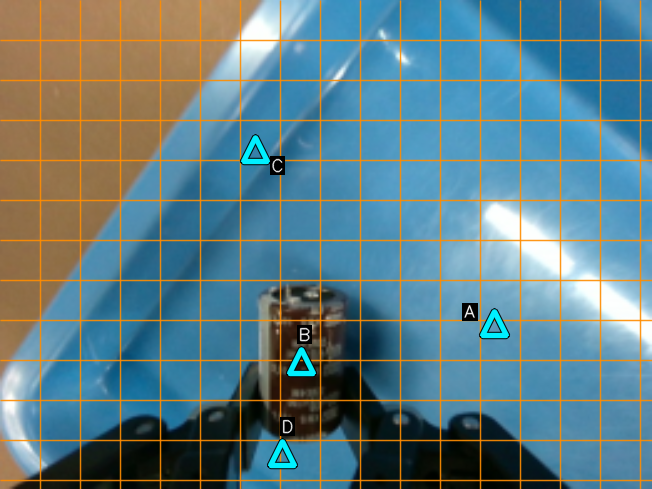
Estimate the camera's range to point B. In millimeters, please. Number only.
123

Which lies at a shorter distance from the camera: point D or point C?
point C

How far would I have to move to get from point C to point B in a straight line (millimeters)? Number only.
76

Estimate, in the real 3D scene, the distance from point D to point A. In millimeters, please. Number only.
105

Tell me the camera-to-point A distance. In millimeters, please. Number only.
150

